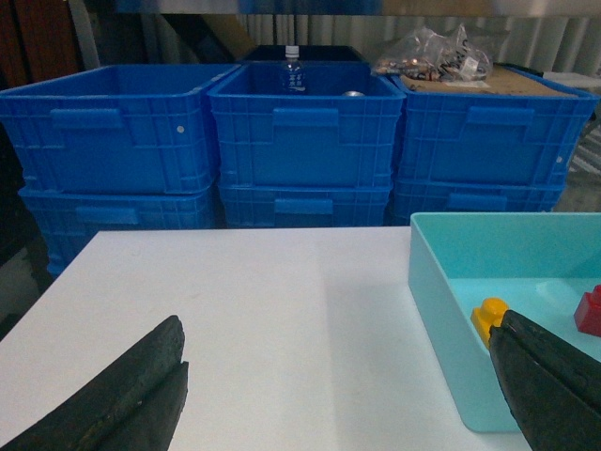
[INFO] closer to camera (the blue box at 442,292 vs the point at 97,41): the blue box at 442,292
